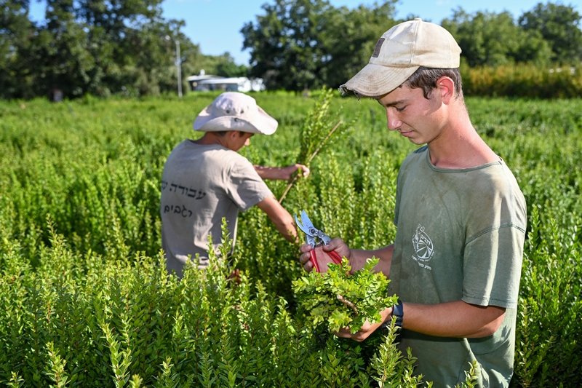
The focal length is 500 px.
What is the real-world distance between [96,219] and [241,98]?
7.89ft

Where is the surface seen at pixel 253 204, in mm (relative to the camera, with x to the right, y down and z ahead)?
(-229, 62, 3082)

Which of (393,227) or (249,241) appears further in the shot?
(249,241)

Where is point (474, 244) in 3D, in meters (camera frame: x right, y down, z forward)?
(0.56, 0.15, 1.53)

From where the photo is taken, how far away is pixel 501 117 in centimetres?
1555

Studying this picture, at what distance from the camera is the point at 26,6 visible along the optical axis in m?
46.0

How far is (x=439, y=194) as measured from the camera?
1.67 metres

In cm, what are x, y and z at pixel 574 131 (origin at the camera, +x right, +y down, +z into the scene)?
(703, -155, 1251)

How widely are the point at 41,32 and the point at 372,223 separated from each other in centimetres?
4642

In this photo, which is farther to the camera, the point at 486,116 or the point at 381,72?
the point at 486,116

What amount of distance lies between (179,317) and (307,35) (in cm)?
6377

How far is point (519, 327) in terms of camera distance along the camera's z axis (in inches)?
93.8

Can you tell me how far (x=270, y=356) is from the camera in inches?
76.9

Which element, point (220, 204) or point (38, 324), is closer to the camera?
point (38, 324)

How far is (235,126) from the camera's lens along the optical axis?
10.5ft

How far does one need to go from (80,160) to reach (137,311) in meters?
5.31

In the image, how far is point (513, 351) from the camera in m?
1.84

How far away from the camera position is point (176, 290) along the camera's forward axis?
207 cm

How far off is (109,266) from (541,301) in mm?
2357

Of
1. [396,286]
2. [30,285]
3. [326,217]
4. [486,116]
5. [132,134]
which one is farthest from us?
[486,116]

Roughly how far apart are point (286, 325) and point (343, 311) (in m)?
0.70

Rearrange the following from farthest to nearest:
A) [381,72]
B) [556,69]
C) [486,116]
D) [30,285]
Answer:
1. [556,69]
2. [486,116]
3. [30,285]
4. [381,72]

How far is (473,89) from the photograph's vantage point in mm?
33781
